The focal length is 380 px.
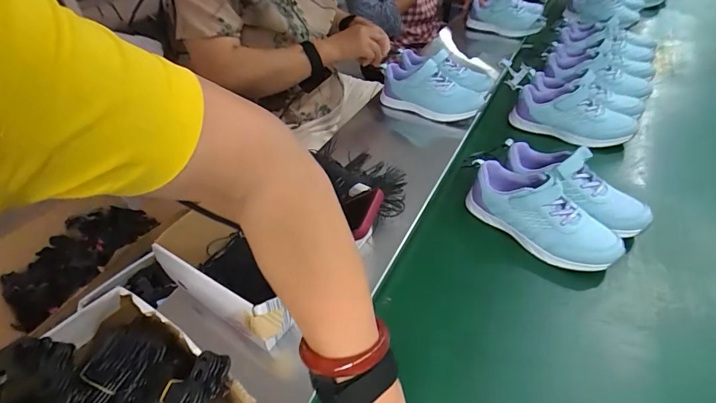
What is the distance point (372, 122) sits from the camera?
87.6cm

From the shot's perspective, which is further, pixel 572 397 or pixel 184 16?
pixel 184 16

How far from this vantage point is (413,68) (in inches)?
32.14

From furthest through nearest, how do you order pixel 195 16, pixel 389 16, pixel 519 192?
1. pixel 389 16
2. pixel 195 16
3. pixel 519 192

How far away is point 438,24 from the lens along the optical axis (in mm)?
1187

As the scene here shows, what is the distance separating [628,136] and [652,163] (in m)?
0.06

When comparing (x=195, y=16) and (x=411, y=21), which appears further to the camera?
(x=411, y=21)

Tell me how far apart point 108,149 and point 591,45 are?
39.33 inches

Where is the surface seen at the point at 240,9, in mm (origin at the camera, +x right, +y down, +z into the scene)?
(-226, -367, 734)

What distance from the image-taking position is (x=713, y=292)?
502 mm

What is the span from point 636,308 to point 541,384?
0.544 feet

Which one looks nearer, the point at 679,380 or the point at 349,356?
the point at 349,356

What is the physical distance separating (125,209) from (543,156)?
50.97 inches

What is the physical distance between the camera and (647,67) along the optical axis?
87.6 centimetres

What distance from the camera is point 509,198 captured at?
1.808ft

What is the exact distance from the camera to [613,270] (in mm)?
515

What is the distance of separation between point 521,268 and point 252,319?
36.2 centimetres

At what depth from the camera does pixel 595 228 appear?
0.52 m

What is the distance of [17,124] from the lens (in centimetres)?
16.7

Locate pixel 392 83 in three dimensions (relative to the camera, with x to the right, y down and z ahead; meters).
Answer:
(0.074, -0.249, 0.809)

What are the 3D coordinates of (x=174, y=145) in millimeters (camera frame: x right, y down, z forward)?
(-98, -30, 205)

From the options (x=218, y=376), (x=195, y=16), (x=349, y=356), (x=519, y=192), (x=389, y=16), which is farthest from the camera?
(x=389, y=16)

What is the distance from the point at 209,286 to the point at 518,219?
0.42 m
